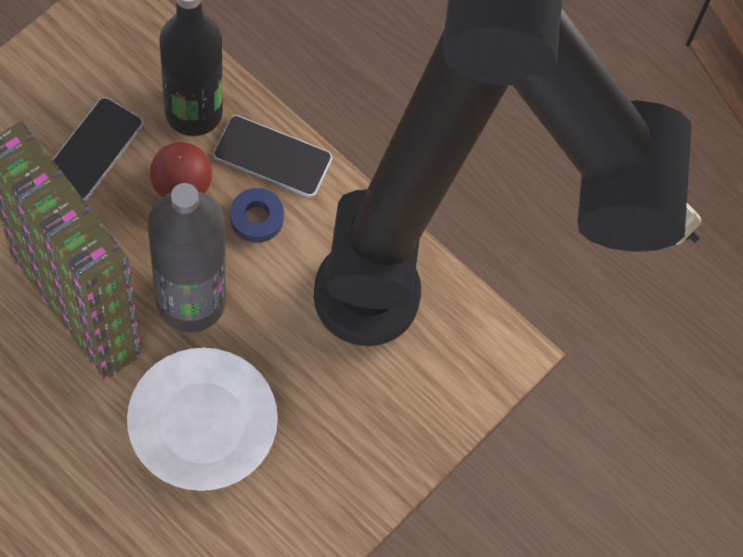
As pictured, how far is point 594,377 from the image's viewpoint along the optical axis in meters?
3.290

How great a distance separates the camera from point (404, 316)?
230.9 centimetres

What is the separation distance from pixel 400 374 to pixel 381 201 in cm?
35.7

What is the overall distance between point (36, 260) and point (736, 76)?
1.772 m

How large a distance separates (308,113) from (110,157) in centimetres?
108.9

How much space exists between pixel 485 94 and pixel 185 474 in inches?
28.17

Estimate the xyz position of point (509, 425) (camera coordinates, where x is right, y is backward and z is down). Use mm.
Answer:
(241, -3245, 257)

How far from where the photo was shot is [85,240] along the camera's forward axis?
201.4 cm

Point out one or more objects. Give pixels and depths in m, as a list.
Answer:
- box (67,253): 2.007 m
- plate (202,419): 2.273 m

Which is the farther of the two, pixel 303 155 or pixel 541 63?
pixel 303 155

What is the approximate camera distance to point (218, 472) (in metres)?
2.240

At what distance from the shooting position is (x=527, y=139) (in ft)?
11.355

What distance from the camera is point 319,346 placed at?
2.323 meters

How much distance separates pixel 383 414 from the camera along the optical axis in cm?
229.5

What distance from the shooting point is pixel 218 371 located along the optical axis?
2290mm

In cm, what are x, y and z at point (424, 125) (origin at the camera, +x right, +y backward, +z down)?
(5.3, -184.0, -15.1)

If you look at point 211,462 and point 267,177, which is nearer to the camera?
point 211,462
